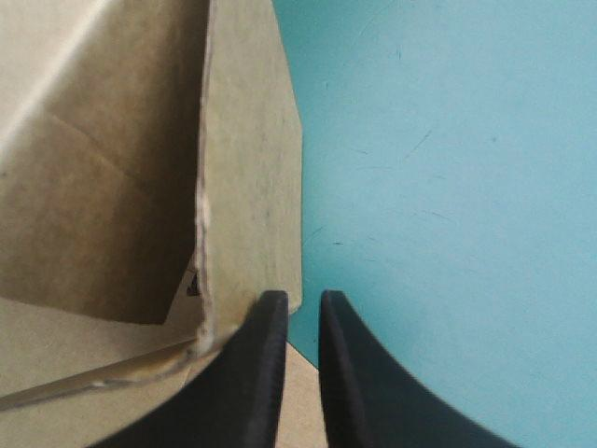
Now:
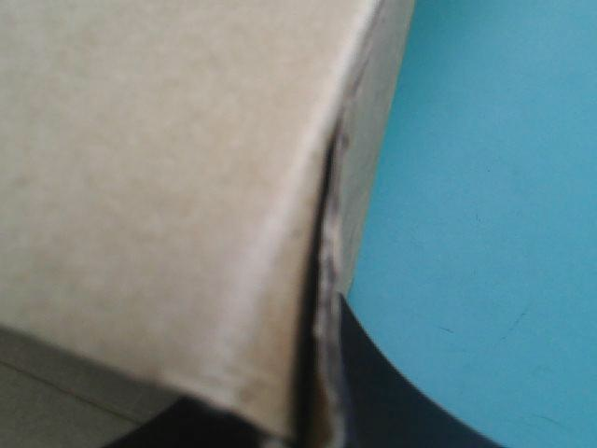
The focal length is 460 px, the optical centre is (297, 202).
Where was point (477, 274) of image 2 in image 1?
[381, 111]
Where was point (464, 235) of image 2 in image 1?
[372, 77]
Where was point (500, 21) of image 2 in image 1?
out of view
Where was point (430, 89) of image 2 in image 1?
out of view
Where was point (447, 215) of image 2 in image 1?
[359, 59]
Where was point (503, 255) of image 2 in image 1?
[404, 92]
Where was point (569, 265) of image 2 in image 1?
[460, 96]
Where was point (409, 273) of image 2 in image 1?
[324, 116]
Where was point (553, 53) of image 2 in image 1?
out of view
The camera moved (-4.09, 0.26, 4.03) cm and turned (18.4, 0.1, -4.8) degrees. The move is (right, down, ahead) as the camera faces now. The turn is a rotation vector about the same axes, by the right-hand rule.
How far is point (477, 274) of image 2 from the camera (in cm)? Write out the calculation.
Match in image 1: (381, 111)
Lens distortion: small
Corrected for the turn = (381, 111) rotated by (-18.4, -0.1, 4.8) degrees = (380, 267)
Parallax in x = 380 - 477 = -97 px
Pixels from centre = 380 - 297 = 83 px
Depth = (focal length · move right - pixels from centre · move ahead) / parallax = (460 · (-4.09) - 83 · 4.03) / (-97) = (-1881.4 - 334.49) / (-97) = -2215.89 / (-97) = 22.8 cm
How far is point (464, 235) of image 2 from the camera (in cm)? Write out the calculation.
Match in image 1: (372, 77)
Lens distortion: small
Corrected for the turn = (372, 77) rotated by (-18.4, -0.1, 4.8) degrees = (373, 234)
Parallax in x = 373 - 464 = -91 px
Pixels from centre = 373 - 297 = 76 px
Depth = (focal length · move right - pixels from centre · move ahead) / parallax = (460 · (-4.09) - 76 · 4.03) / (-91) = (-1881.4 - 306.28) / (-91) = -2187.68 / (-91) = 24.0 cm
